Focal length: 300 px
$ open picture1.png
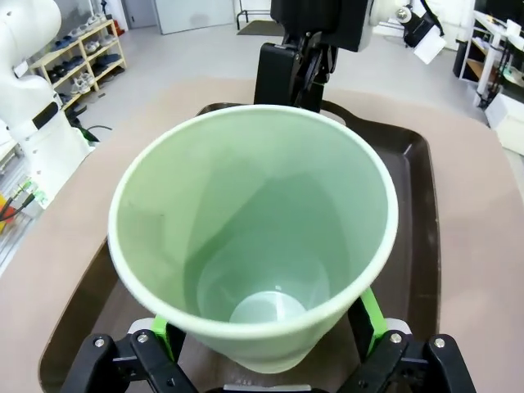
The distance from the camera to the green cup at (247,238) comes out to 15.4 cm.
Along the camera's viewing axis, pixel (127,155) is 37.0 cm out.
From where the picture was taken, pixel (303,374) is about 18.8 cm away.
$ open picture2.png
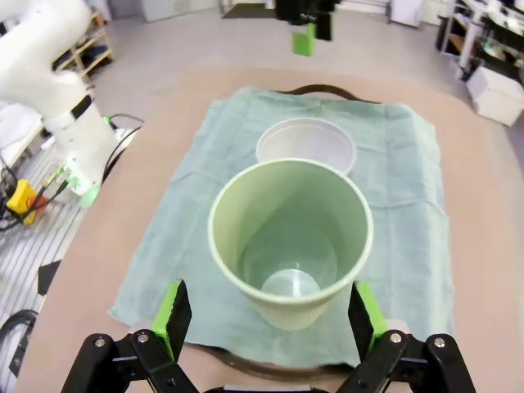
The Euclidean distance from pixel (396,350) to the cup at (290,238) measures 15.6 cm.
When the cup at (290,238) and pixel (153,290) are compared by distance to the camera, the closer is the cup at (290,238).
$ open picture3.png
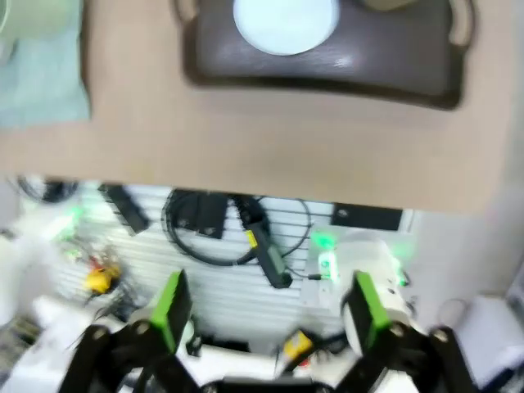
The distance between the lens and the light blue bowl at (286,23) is 29.7 cm.
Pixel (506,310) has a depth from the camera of 136.6 cm.
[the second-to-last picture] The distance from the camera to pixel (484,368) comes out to 21.9 cm.
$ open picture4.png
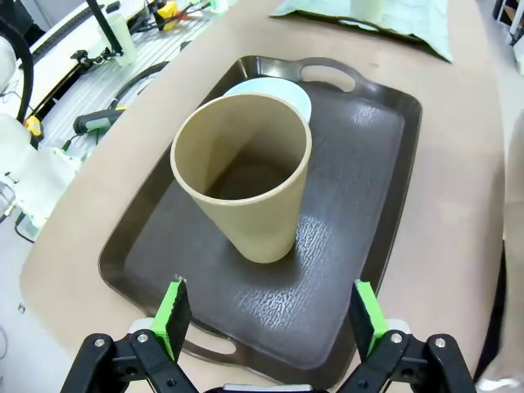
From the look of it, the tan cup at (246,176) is 27.4 cm from the camera.
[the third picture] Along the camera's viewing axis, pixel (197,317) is 78.9 cm out.
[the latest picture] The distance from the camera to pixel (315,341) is 26.1 cm.
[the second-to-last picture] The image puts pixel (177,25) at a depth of 35.5 cm.
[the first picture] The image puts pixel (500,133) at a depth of 152.1 cm.
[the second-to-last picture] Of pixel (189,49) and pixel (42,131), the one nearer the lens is pixel (189,49).
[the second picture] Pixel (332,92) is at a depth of 44.8 cm.
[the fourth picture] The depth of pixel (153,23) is 81.4 cm.
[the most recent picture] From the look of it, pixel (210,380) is 25.5 cm from the camera.
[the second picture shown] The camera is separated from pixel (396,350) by 8.5 cm.
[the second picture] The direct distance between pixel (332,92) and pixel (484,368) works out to 44.0 cm.
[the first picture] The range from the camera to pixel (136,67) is 271.1 cm.
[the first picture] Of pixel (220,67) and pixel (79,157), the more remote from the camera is pixel (220,67).
